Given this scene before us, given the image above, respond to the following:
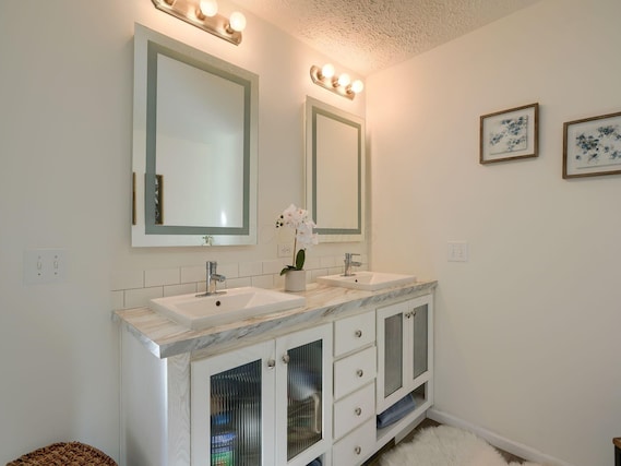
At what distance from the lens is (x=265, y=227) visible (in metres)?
1.73

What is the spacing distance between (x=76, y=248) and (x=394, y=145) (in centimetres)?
199

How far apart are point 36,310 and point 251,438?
875 mm

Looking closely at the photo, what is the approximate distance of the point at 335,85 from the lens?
213 centimetres

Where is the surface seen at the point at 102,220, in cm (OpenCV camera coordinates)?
(-82, -5, 119)

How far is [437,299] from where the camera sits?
202cm

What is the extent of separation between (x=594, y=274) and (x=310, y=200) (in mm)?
1504

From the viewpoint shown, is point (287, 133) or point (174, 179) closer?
point (174, 179)

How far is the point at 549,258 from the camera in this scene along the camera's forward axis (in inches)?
62.9

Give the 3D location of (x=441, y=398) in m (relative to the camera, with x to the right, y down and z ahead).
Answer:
(0.85, 1.08, 1.98)

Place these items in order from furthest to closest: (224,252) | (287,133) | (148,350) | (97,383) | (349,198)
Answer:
(349,198) > (287,133) > (224,252) > (97,383) > (148,350)

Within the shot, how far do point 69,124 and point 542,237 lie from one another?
2.23 m

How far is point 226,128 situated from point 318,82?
2.69 ft

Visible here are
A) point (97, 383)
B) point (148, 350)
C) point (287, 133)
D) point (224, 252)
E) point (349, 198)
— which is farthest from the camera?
point (349, 198)

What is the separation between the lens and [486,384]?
180cm

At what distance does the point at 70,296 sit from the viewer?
1.11 m

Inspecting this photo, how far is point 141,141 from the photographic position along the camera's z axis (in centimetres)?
125

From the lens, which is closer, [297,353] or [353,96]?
[297,353]

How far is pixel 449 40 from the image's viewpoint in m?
1.95

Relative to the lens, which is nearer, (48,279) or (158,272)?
(48,279)

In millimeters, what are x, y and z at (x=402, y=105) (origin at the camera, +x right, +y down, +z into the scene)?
(659, -921, 2188)

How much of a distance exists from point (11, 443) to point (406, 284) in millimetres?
1851

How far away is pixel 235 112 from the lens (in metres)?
1.56
